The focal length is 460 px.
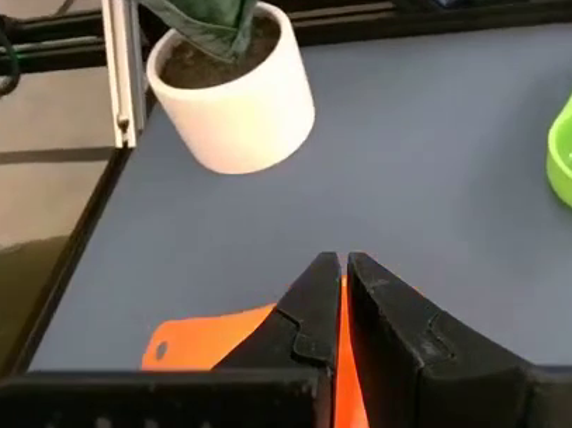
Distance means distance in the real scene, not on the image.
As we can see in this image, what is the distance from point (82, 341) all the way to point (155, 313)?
4.6 centimetres

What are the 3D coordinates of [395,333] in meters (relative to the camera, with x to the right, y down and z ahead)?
(0.016, 0.018, 0.068)

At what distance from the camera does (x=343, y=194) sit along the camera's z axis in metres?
0.286

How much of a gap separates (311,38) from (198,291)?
0.232 m

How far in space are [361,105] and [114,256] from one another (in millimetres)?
198

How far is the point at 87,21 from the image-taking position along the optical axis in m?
0.467

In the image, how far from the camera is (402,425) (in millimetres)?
65

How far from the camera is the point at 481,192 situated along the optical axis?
0.857ft

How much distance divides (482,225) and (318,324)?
20.7cm

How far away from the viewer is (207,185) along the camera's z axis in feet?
1.051

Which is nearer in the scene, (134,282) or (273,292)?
(273,292)

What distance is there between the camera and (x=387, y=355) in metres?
0.071

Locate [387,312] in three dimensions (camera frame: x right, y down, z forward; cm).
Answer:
(1.7, 1.6, 7.5)

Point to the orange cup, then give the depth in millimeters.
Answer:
(212,340), 229 millimeters

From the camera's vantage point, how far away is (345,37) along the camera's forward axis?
1.218 feet

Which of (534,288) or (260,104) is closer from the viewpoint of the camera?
(534,288)

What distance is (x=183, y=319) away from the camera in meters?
0.266

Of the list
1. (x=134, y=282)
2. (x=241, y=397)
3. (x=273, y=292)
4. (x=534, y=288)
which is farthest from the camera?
(x=134, y=282)
